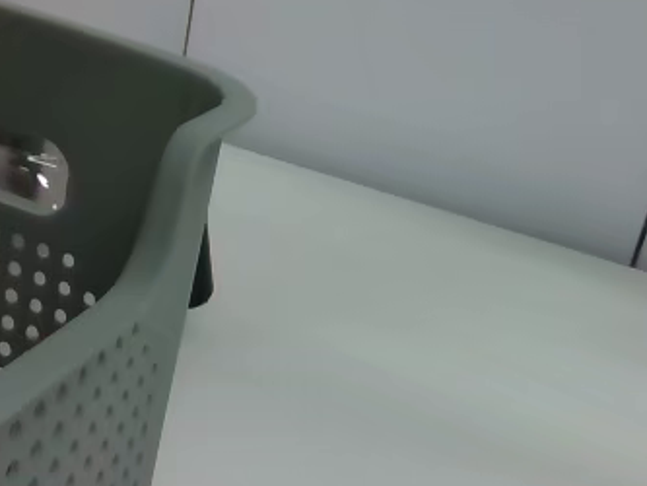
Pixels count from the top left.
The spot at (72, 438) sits 284 mm from the camera.
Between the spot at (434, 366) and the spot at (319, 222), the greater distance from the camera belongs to the spot at (319, 222).
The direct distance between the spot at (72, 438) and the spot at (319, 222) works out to 551 mm.
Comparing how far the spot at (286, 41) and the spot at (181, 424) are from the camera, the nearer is the spot at (181, 424).
